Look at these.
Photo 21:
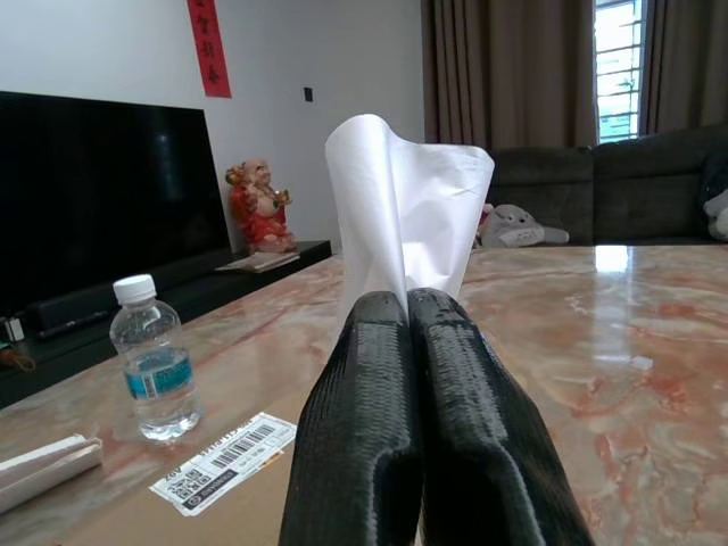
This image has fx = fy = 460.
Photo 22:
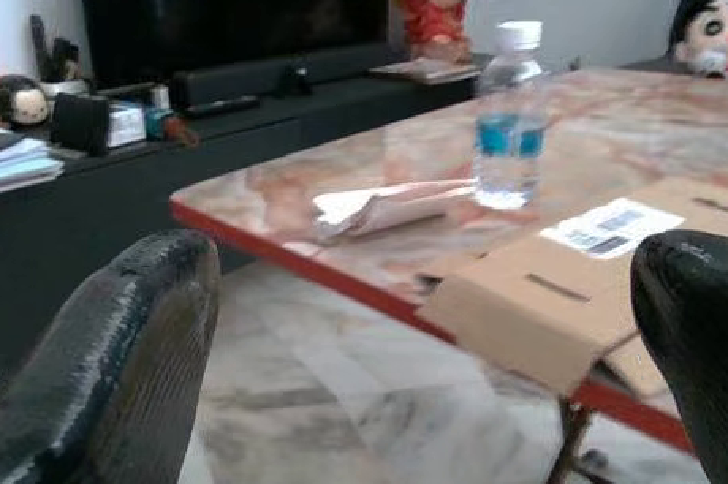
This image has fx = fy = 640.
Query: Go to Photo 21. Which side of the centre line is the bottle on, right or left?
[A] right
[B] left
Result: [B]
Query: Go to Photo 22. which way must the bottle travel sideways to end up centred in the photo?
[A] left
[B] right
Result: [A]
